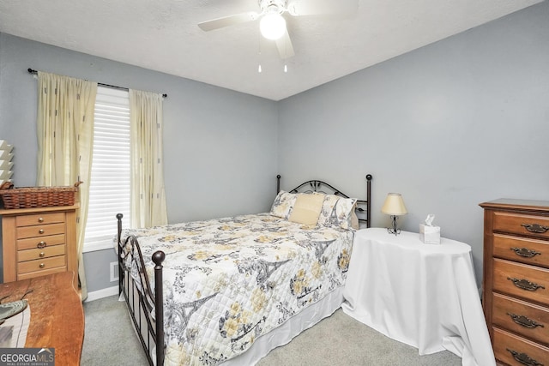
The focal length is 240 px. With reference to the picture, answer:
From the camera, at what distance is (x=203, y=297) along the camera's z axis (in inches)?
59.9

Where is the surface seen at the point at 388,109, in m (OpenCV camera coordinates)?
(1.32, -0.86, 2.82)

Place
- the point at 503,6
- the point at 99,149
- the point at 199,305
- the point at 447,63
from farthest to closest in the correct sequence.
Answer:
the point at 99,149 → the point at 447,63 → the point at 503,6 → the point at 199,305

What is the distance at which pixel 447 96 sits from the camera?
2.36m

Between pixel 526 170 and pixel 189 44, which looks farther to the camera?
pixel 189 44

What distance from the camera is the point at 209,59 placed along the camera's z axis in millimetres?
2764

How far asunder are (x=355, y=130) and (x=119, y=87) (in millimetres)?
2927

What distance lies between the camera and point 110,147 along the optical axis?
2832 mm

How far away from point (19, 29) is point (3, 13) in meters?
0.24

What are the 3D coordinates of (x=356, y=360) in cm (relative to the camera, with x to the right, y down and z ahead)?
(62, 134, 183)

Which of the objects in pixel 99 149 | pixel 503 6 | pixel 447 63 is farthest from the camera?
pixel 99 149

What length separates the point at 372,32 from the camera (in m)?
2.22

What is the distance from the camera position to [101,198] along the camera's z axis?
279 centimetres

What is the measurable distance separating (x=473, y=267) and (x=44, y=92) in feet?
14.7

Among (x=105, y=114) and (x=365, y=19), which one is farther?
(x=105, y=114)

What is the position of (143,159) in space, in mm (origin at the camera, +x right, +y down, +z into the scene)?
(-1599, -283, 2955)

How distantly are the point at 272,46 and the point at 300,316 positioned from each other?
2620 millimetres

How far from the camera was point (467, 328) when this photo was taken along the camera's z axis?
174 cm

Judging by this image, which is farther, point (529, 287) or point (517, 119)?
point (517, 119)

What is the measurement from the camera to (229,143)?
3.77 m

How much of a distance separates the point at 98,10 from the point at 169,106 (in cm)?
131

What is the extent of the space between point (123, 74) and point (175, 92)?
1.98 ft

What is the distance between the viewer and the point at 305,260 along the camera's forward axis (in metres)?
2.16
